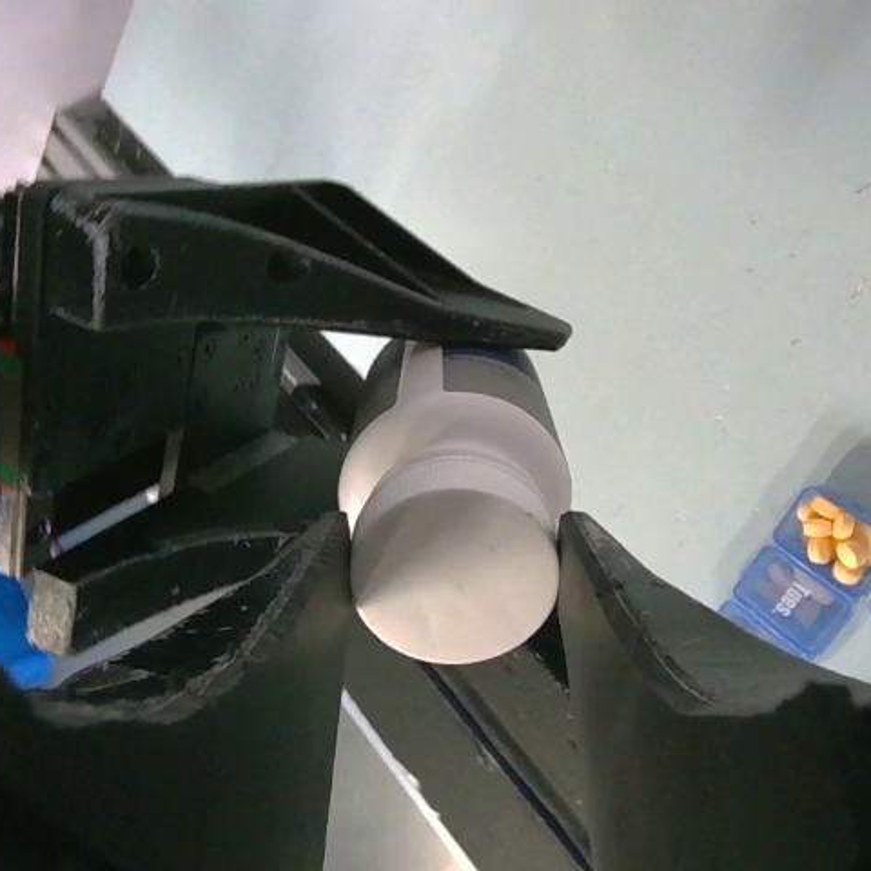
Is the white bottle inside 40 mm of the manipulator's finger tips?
yep

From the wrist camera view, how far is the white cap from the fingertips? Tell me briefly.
Something like 12 mm.

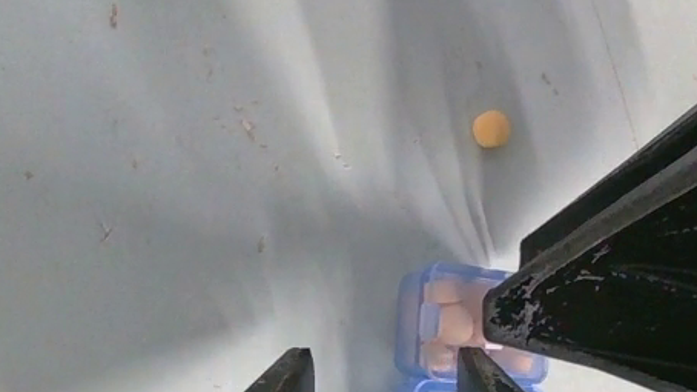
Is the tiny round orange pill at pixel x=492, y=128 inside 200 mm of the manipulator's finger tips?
yep

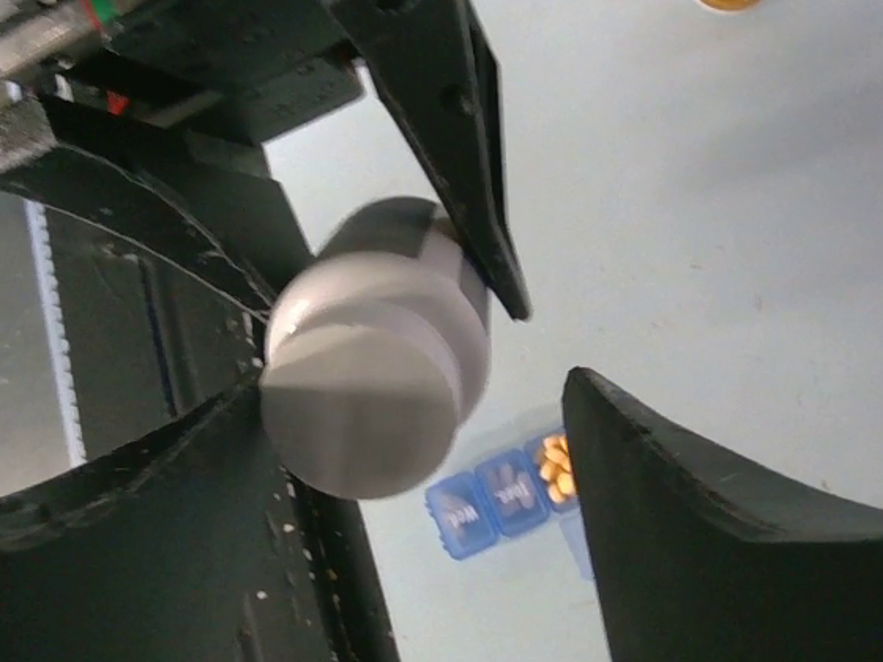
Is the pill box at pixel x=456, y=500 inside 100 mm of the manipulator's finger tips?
nope

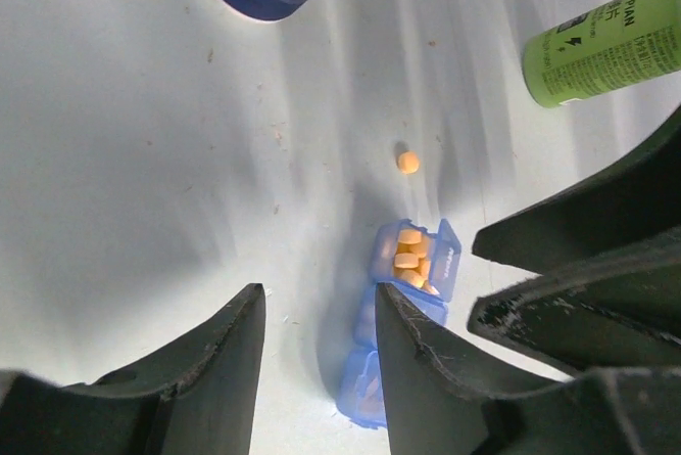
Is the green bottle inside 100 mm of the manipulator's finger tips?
nope

